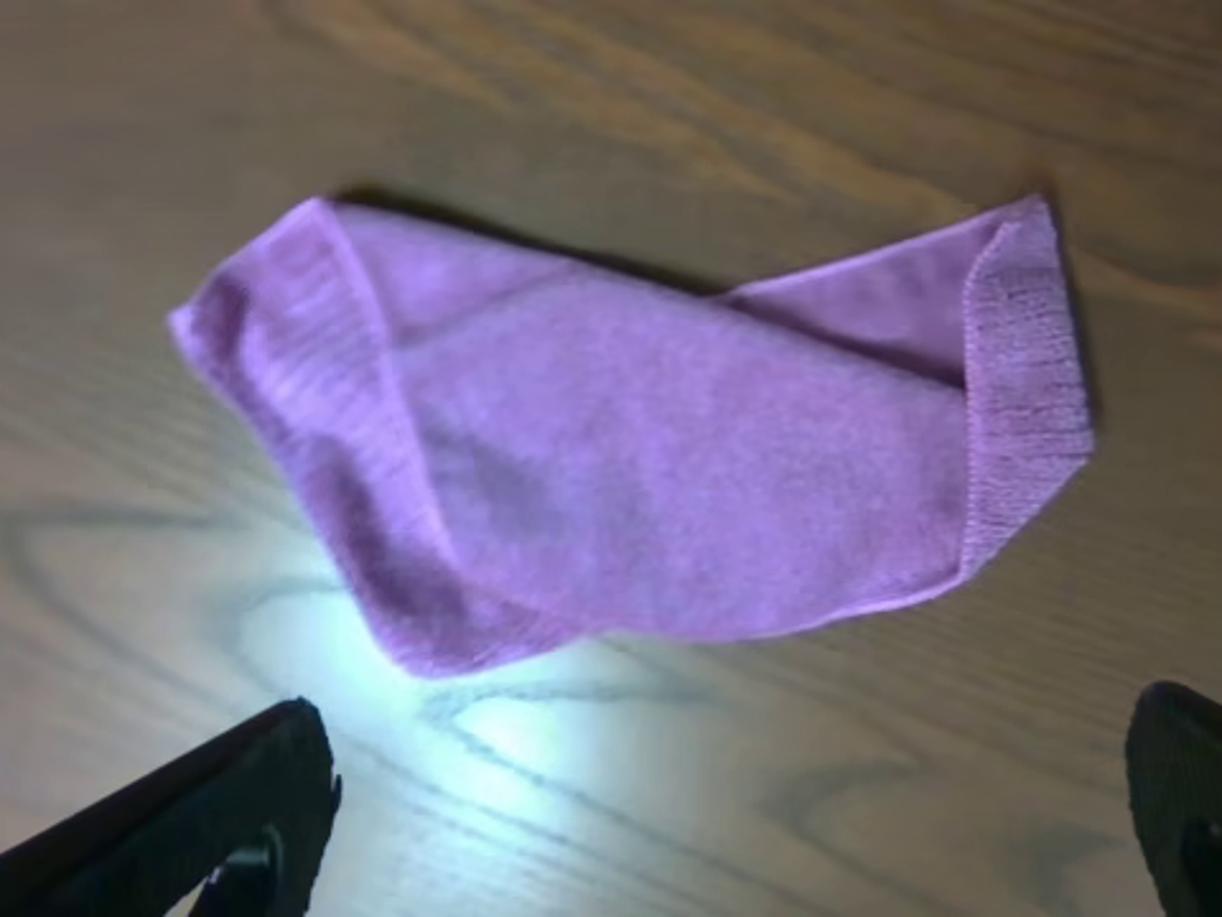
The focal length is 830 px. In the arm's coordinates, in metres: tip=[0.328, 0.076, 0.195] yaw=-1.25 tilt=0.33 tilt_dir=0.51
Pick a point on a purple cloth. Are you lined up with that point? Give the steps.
Purple cloth: pixel (591, 454)
Spot straight below the gripper: (750, 495)
Offset right in the picture ~ -0.059 m
Offset up in the picture ~ 0.014 m
Picture right, in the arm's axes = (cos(yaw), sin(yaw)) = (cos(-1.25), sin(-1.25)) = (0.315, -0.949)
Picture up, in the arm's axes = (-sin(yaw), cos(yaw)) = (0.949, 0.315)
Move = offset right * picture right + offset up * picture up = -0.059 * (0.315, -0.949) + 0.014 * (0.949, 0.315) = (-0.005, 0.060) m
Target = tip + move = (0.328, 0.076) + (-0.005, 0.060) = (0.323, 0.136) m
Distance to move = sqrt((-0.005)**2 + 0.060**2) = 0.060 m
Lined up (within 0.02 m)? 0.060 >= 0.02, so no
